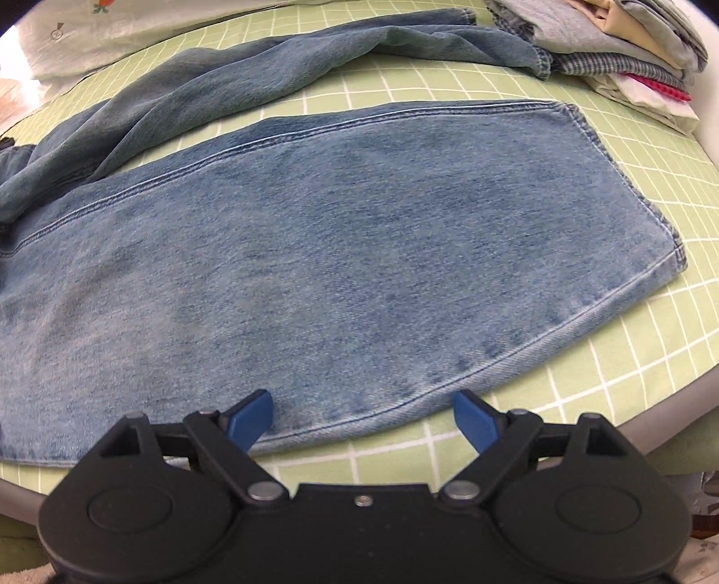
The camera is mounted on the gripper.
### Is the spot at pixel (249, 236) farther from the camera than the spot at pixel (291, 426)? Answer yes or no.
yes

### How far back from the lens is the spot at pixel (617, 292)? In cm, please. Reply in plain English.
Looking through the camera, the spot at pixel (617, 292) is about 18 centimetres away.

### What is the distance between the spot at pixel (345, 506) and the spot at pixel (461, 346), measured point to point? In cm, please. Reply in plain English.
The segment joining the spot at pixel (345, 506) and the spot at pixel (461, 346) has a length of 13 centimetres.

